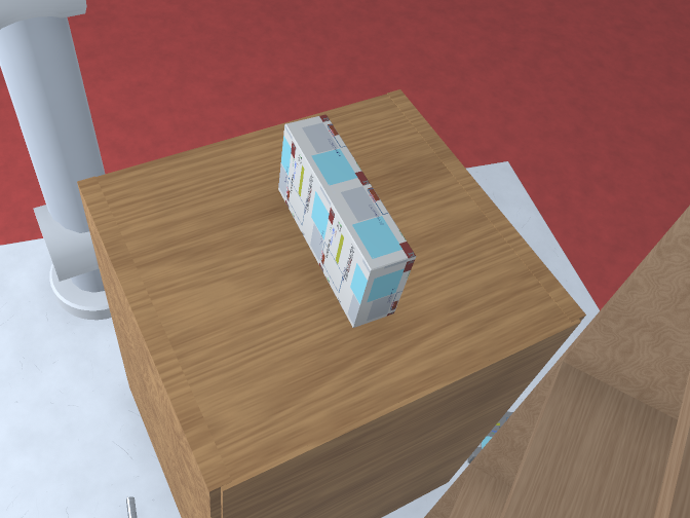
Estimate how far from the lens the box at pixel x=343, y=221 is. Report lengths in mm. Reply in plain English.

The box at pixel x=343, y=221 appears at a camera distance of 535 mm.

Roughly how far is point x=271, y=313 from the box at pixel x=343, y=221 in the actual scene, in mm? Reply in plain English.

Point x=271, y=313 and the box at pixel x=343, y=221 sit about 105 mm from each other.

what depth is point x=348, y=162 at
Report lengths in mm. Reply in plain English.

Point x=348, y=162 sits 572 mm from the camera.

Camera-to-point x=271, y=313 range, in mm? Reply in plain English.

In camera coordinates, point x=271, y=313 has a depth of 577 mm.

